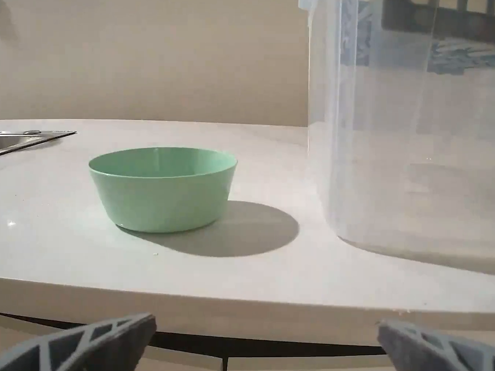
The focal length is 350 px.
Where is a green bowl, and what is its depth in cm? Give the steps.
Pixel: (151, 190)
Edge pixels: (97, 189), (229, 189)
Apparent span = 229 − 97 = 132 px
Real span ≈ 9.8 cm
Distance = focal length × real span ÷ apparent span = 350 × 9.8 ÷ 132 = 26.0 cm
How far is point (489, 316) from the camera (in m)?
0.185
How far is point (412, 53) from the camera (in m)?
0.192
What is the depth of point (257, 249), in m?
0.248
